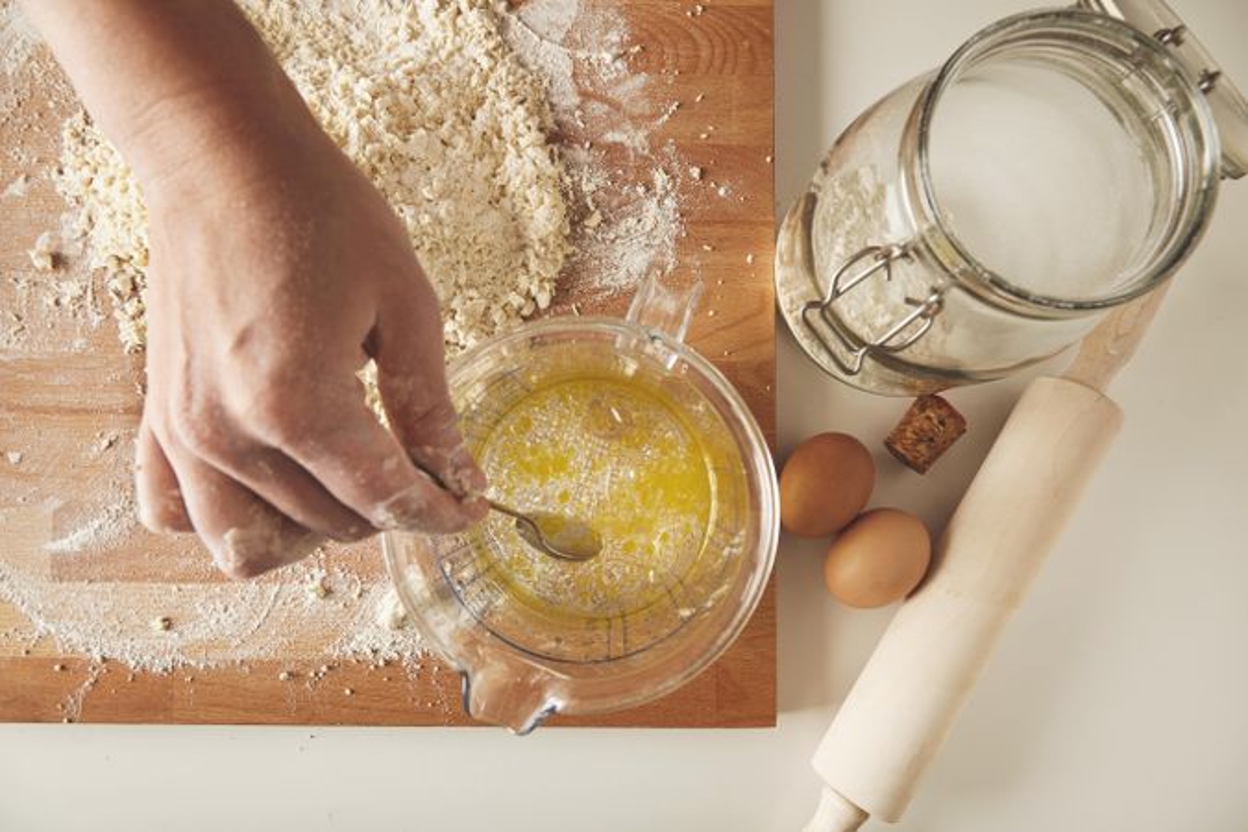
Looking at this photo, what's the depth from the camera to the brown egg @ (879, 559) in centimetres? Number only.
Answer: 64.1
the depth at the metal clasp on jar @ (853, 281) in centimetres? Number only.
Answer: 59.8
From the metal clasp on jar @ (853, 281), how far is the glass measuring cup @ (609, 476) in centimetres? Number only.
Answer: 14.8
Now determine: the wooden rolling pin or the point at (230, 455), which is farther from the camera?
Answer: wooden rolling pin
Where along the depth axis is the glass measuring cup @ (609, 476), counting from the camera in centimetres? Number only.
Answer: 65.1
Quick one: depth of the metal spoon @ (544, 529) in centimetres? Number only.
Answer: 64.5
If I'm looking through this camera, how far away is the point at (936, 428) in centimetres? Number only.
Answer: 66.2
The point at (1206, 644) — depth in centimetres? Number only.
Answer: 70.5
